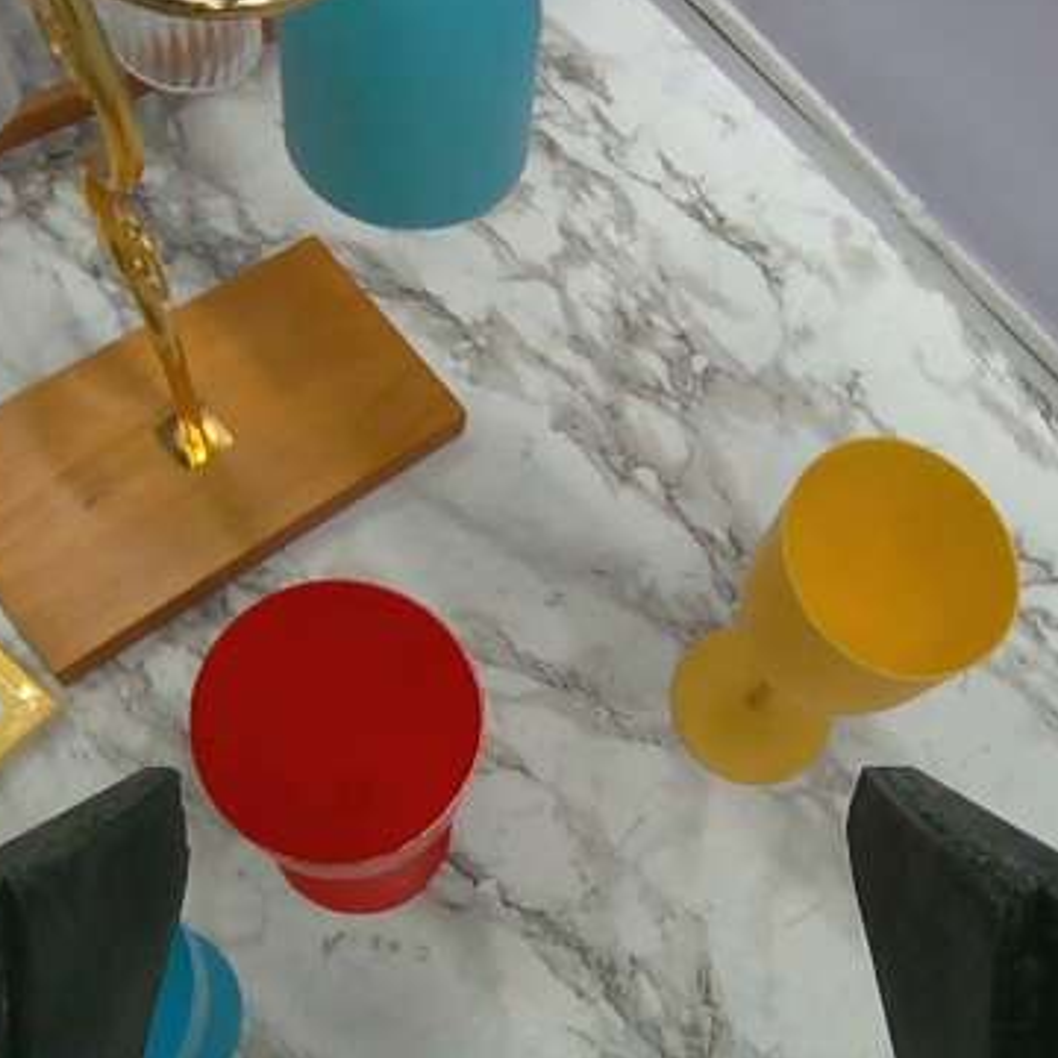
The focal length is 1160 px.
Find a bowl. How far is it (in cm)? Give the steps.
Position in the image: (407, 69)
Opposite edges: (283, 83), (536, 83)
Size in the image = 536 - 283 = 253 px
True size ~ 7.5 cm
Depth = focal length * true size / size in the image = 1160 * 7.5 / 253 = 34.4 cm
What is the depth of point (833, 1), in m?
0.626
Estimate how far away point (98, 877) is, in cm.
11.9
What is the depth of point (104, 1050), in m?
0.120
